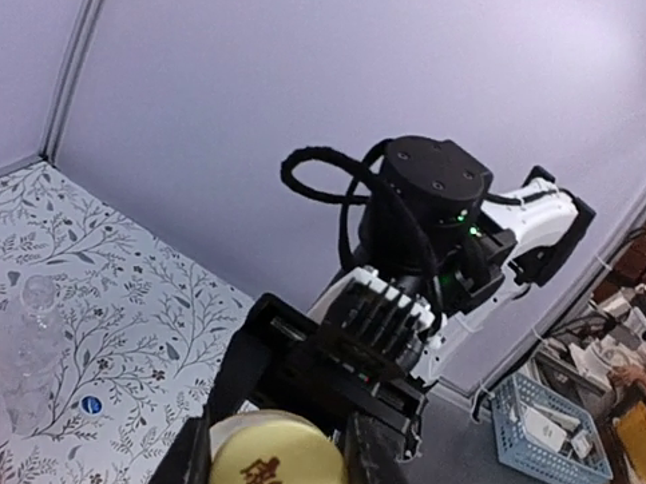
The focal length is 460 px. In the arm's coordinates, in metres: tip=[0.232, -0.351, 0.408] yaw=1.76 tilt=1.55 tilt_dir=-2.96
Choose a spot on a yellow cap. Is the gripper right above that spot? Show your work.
Yellow cap: at (278, 473)
Going straight down, the gripper lands: below the picture
Offset right in the picture: about -0.003 m
Offset up in the picture: about -0.014 m, ignoring height (the point only appears above the landing spot because of the viewpoint)
Picture right, in the arm's axes = (cos(yaw), sin(yaw)) = (cos(1.76), sin(1.76)) = (-0.188, 0.982)
Picture up, in the arm's axes = (-sin(yaw), cos(yaw)) = (-0.982, -0.188)
Move = offset right * picture right + offset up * picture up = -0.003 * (-0.188, 0.982) + (-0.014) * (-0.982, -0.188) = (0.014, 0.000) m
Target = tip + move = (0.232, -0.351) + (0.014, 0.000) = (0.246, -0.351) m
Distance to move = sqrt(0.014^2 + 0.000^2) = 0.014 m
Lined up (within 0.02 m)? 0.014 < 0.02, so yes
